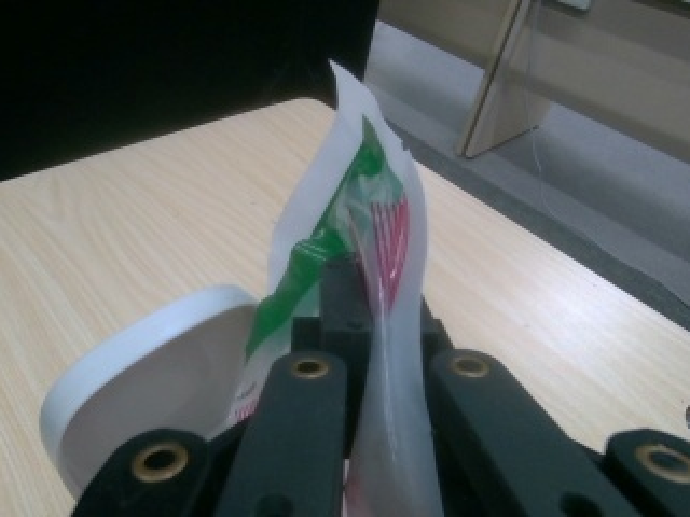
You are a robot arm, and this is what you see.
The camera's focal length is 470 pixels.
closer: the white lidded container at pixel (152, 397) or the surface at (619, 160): the white lidded container at pixel (152, 397)
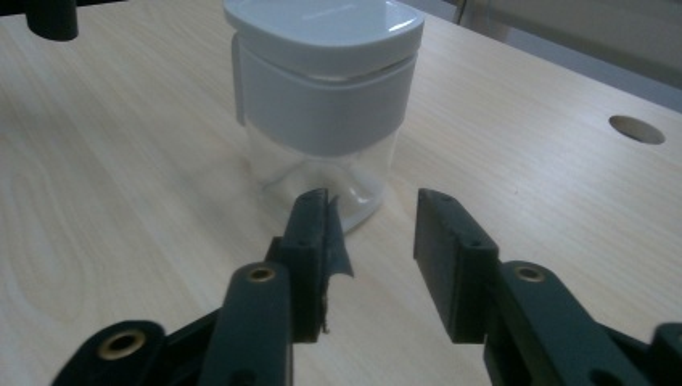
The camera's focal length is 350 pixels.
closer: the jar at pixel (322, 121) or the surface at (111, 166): the jar at pixel (322, 121)
